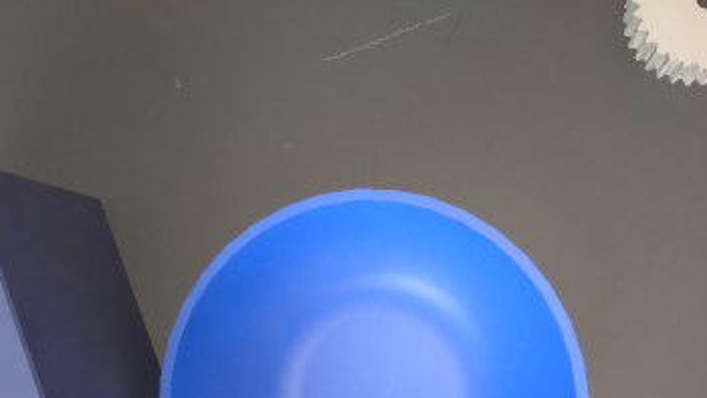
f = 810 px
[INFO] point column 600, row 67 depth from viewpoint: 247 millimeters
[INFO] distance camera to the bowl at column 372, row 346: 243 millimeters
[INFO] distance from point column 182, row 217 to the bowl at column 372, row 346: 74 millimeters
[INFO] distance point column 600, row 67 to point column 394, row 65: 63 millimeters
